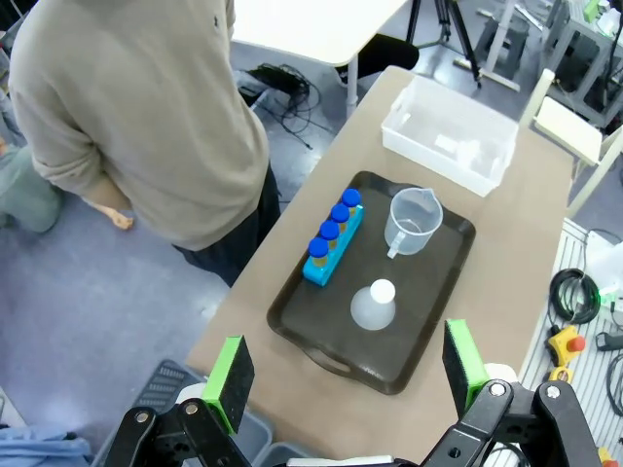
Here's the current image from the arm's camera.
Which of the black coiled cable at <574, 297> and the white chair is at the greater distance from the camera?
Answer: The white chair.
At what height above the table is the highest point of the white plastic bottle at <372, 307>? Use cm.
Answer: Roughly 15.0 cm.
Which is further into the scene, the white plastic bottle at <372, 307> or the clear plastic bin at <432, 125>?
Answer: The clear plastic bin.
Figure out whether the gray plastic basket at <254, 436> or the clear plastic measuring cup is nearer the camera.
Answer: The gray plastic basket.
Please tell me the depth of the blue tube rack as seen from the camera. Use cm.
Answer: Roughly 63.8 cm.
